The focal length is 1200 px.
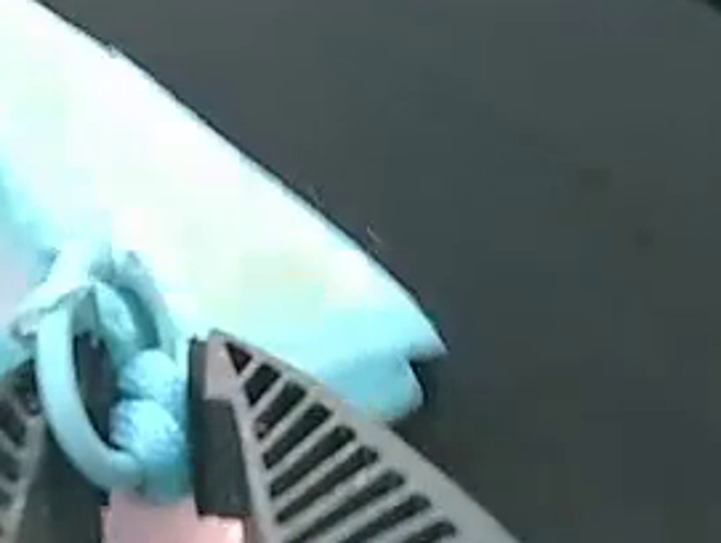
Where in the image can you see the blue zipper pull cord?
(126, 419)

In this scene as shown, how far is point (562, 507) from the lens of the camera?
28.7 cm

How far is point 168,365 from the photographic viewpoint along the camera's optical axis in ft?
0.43

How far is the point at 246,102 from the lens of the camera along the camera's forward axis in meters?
0.35

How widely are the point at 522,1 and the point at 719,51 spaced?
0.07 meters

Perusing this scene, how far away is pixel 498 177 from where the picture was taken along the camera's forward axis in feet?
1.15

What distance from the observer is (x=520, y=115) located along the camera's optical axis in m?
0.37

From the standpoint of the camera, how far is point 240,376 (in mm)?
121

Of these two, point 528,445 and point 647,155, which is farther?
point 647,155

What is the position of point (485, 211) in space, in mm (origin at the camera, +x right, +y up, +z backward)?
(35, 17, -342)

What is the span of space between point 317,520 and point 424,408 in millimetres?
196

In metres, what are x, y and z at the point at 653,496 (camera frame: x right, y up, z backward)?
(0.066, -0.051, -0.295)

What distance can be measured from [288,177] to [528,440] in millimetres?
95

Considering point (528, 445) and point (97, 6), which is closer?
point (528, 445)

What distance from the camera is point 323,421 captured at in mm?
115

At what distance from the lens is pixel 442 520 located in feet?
0.33

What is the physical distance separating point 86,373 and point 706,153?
291 millimetres

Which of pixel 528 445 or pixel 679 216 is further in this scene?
pixel 679 216
